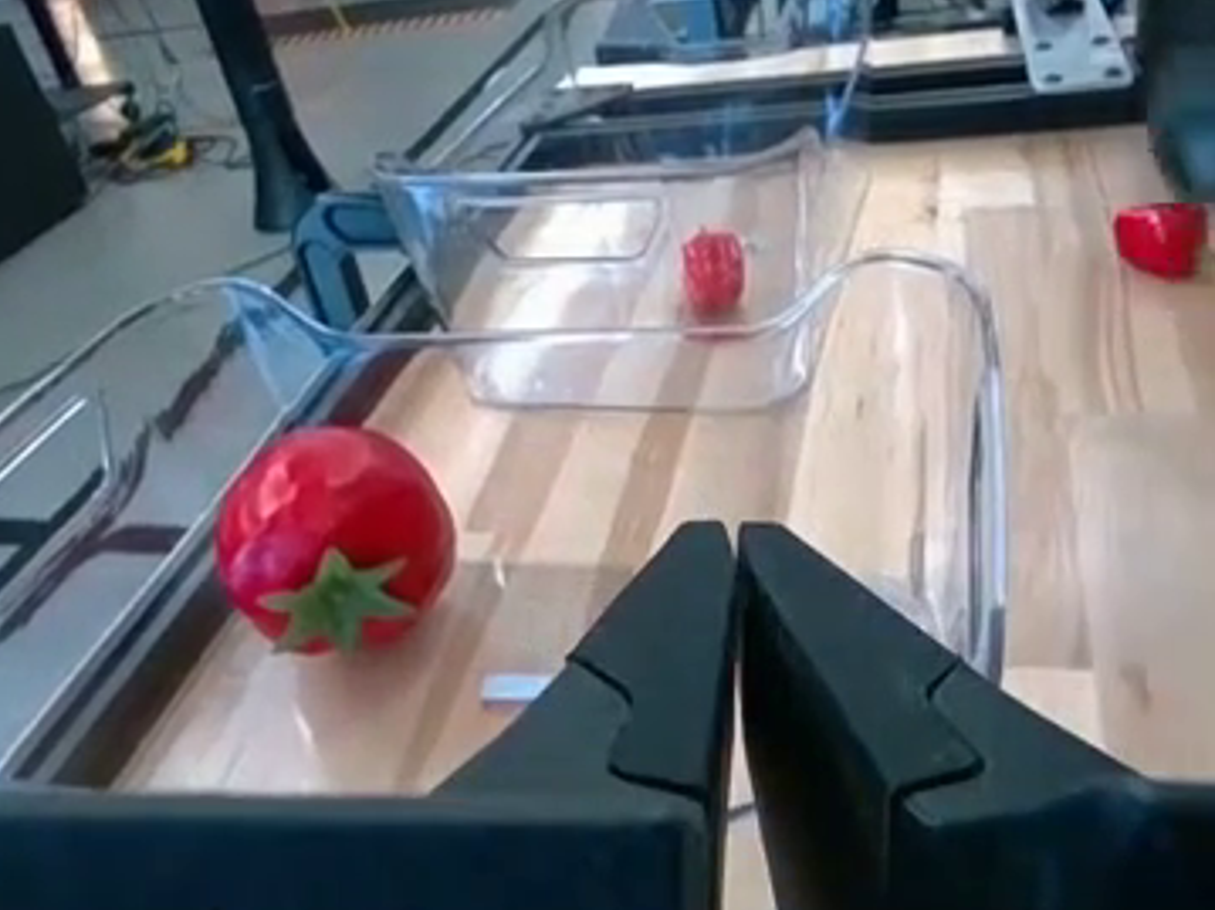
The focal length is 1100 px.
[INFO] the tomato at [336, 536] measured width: 6.7 cm
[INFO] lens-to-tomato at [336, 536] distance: 31.1 cm
